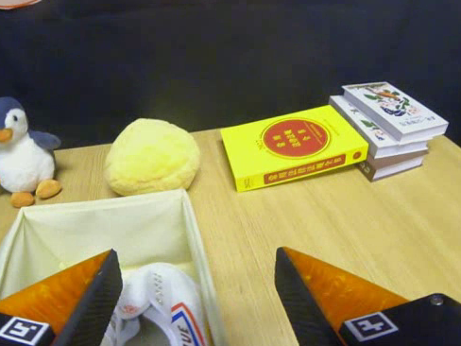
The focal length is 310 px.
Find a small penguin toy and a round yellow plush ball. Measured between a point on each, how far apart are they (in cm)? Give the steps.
Small penguin toy: pixel (20, 147), depth ≈ 51.7 cm
Round yellow plush ball: pixel (150, 165), depth ≈ 48.6 cm
Difference in the image plane ≈ 26.0 cm
Depth difference = 51.7 - 48.6 = 3.1 cm
Total distance = √(difference in the image plane² + depth difference²) = √(26.0² + 3.1²) = 26.2 cm
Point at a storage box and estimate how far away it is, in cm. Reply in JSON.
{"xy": [142, 227], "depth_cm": 33.2}
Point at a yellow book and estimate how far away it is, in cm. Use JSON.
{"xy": [288, 147], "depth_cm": 56.6}
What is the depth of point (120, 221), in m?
0.32
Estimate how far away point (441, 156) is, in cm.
56.6
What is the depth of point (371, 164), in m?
0.53
